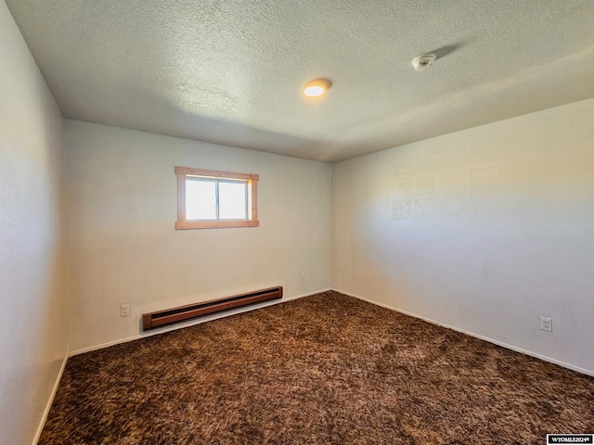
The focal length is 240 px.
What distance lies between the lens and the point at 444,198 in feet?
9.77

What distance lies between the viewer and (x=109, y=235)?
256 centimetres

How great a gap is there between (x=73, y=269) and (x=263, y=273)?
214cm

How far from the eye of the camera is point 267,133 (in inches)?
112

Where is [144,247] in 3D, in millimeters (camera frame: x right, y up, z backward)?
(-1733, -279, -2754)

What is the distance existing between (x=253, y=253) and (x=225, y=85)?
7.59 feet

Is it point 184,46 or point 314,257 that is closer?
point 184,46

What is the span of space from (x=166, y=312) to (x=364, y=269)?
9.35 ft

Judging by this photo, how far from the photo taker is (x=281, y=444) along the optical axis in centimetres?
143

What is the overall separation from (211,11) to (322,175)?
3324 millimetres

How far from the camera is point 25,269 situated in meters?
1.34

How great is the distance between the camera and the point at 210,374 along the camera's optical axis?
82.2 inches

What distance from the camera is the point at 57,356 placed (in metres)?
1.97

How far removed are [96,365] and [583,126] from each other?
15.6 feet

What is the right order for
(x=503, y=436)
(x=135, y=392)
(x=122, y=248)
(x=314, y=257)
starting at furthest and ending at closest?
(x=314, y=257) > (x=122, y=248) > (x=135, y=392) > (x=503, y=436)

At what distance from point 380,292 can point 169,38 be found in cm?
372

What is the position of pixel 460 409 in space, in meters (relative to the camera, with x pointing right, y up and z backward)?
(1.14, -1.31, -1.69)

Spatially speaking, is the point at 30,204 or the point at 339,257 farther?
the point at 339,257

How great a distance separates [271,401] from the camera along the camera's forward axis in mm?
1771

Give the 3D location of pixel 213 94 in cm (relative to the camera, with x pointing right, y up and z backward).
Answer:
(-67, 102, -192)

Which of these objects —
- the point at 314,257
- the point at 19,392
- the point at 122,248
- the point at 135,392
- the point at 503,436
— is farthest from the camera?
the point at 314,257

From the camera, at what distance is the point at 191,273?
10.0 ft

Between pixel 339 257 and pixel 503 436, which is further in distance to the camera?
pixel 339 257
